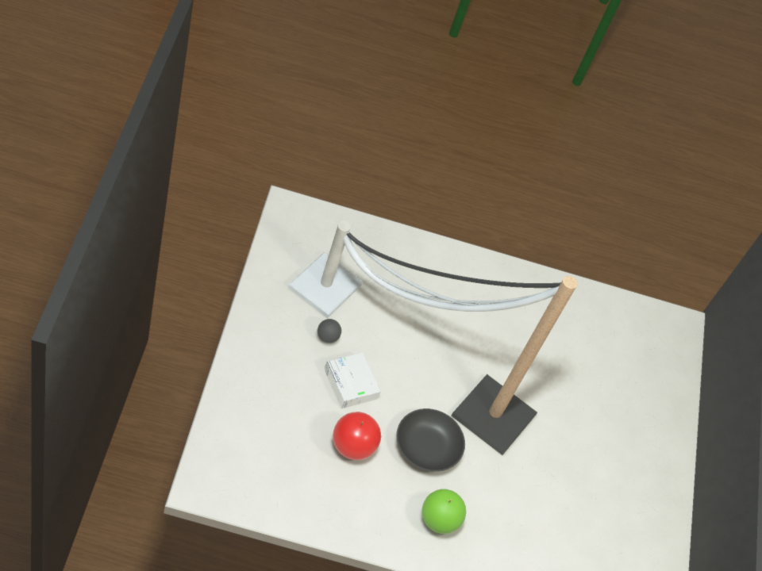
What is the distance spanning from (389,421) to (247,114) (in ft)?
4.754

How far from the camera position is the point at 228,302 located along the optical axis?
3181 millimetres

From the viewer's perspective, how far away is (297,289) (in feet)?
7.863

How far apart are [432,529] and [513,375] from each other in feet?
0.936

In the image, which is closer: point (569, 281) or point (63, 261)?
point (569, 281)

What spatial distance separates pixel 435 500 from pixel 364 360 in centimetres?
29.4

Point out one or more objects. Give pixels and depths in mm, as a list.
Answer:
- bowl (430, 439): 2292 mm
- box (352, 380): 2298 mm

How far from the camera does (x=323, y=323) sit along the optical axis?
2.338 meters

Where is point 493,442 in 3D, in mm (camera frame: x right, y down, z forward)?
(192, 269, 2302)

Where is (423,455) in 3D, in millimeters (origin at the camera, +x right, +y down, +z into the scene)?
(72, 288, 2271)

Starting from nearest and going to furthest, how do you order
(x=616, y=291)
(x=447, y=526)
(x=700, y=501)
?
(x=447, y=526) → (x=700, y=501) → (x=616, y=291)

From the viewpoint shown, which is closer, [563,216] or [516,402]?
[516,402]

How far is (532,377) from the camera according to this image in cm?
241.3

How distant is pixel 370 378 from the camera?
7.571 ft

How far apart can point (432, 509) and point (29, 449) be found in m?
1.090

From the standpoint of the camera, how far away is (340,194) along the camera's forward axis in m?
3.438

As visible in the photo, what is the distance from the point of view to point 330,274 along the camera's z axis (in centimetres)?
237.8

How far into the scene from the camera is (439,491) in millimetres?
2179
